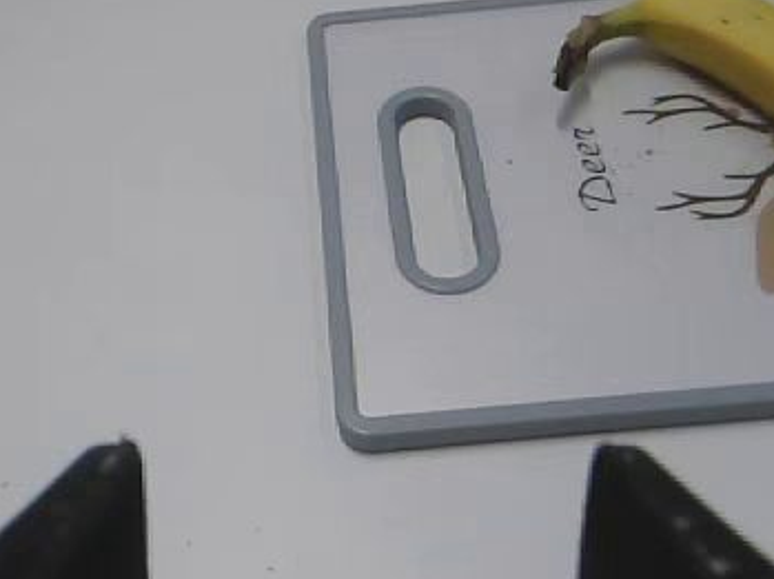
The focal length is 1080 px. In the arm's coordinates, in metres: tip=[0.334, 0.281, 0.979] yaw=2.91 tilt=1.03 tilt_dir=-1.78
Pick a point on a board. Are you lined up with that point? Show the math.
Board: pixel (670, 393)
Going straight down, the gripper lands: below the image
Gap right in the image ≈ 0.103 m
Gap up in the image ≈ 0.142 m
Image right, in the arm's axes = (cos(yaw), sin(yaw)) = (cos(2.91), sin(2.91)) = (-0.973, 0.230)
Image up, in the arm's axes = (-sin(yaw), cos(yaw)) = (-0.230, -0.973)
Move = gap right * image right + gap up * image up = 0.103 * (-0.973, 0.230) + 0.142 * (-0.230, -0.973) = (-0.133, -0.114) m
New position = tip + move = (0.334, 0.281) + (-0.133, -0.114) = (0.201, 0.167) m
Distance to move = sqrt((-0.133)^2 + (-0.114)^2) = 0.175 m
Lined up (within 0.02 m)? 0.175 >= 0.02, so no
